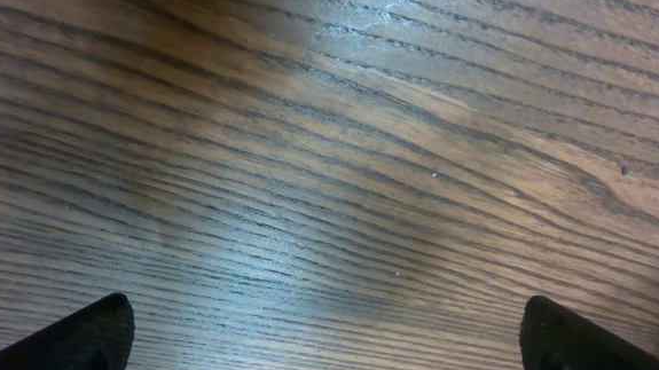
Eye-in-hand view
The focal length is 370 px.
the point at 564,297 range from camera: 15.0 centimetres.
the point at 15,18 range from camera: 8.2 centimetres.
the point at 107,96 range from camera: 9.2 centimetres.
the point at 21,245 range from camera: 10.5 centimetres.
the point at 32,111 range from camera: 9.1 centimetres.
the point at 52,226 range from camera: 10.4 centimetres.
